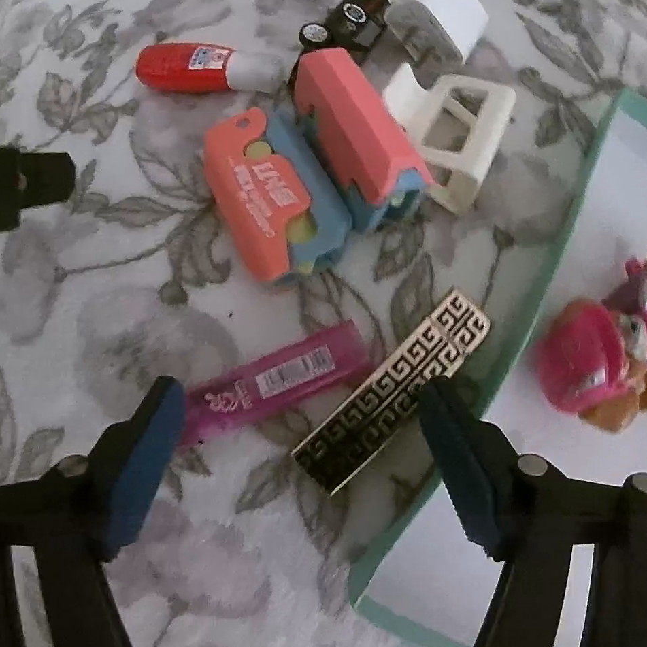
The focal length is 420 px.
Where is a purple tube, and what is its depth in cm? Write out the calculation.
Position in the image: (256, 392)
Edges: (258, 359), (279, 413)
Size in the image = sqrt((279 - 258)^2 + (413 - 359)^2) = 58 px
Actual size: about 2.0 cm
Depth = focal length * actual size / size in the image = 420 * 2.0 / 58 = 14.5 cm
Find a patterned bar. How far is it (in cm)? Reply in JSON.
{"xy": [362, 426], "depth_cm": 12.5}
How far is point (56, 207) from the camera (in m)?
0.181
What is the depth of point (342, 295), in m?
0.153
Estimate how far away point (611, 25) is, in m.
0.169
